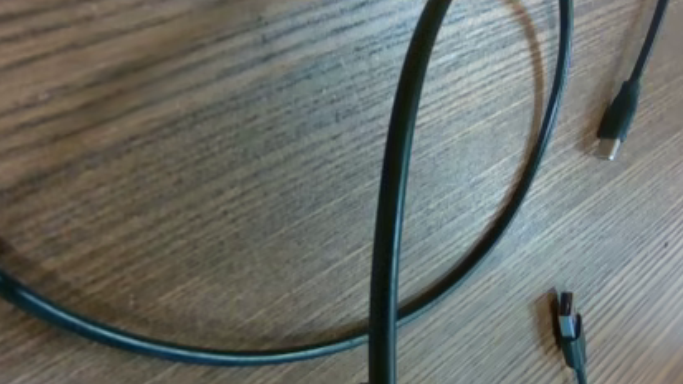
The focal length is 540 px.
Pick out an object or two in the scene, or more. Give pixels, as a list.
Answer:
- cable (394,186)

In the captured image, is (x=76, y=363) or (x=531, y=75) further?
(x=531, y=75)

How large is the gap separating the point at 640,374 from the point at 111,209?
27.0cm

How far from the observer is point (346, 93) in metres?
0.121

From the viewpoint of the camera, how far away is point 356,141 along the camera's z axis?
0.410 ft

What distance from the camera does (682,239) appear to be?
0.253m

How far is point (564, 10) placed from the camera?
15.7 cm

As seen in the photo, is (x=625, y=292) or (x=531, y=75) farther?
(x=625, y=292)

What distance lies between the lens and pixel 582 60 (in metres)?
0.171

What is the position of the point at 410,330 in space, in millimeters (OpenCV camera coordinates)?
(20, 39, 149)

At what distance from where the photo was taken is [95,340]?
98 mm

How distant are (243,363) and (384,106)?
0.066 meters

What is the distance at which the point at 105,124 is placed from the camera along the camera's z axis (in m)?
0.094

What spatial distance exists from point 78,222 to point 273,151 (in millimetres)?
38

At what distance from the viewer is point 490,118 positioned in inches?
5.91

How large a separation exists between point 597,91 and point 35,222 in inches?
6.64

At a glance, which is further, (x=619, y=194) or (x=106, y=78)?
(x=619, y=194)

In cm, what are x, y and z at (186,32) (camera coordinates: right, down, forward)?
(-2.7, -2.8, 9.9)
